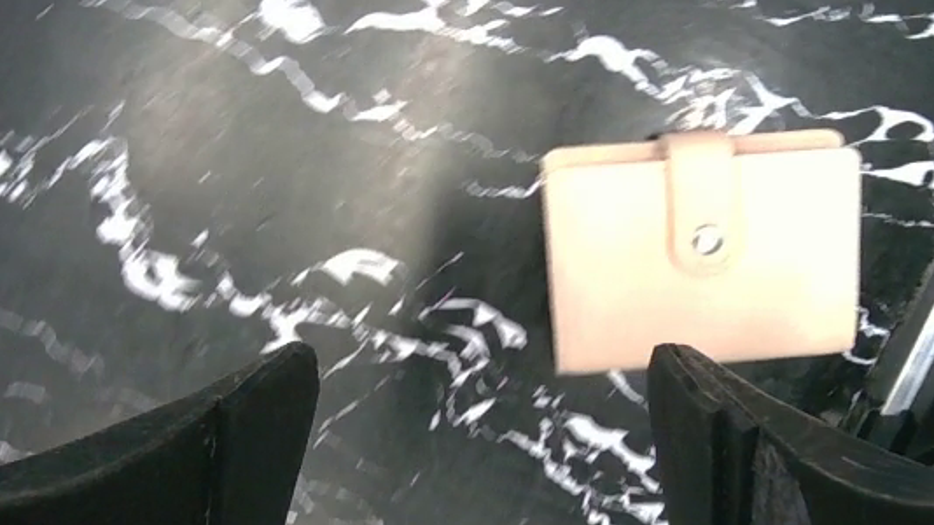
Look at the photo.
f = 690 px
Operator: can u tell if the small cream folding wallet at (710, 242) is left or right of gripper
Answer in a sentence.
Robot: The lateral correction needed for the small cream folding wallet at (710, 242) is to the right.
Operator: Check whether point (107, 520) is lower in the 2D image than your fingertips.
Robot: Yes.
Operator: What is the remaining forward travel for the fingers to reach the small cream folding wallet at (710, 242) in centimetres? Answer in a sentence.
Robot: Counting only the direction the gripper points, the small cream folding wallet at (710, 242) is ahead of the jaw tips by 7.1 cm.
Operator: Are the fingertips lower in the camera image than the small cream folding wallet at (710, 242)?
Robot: Yes.
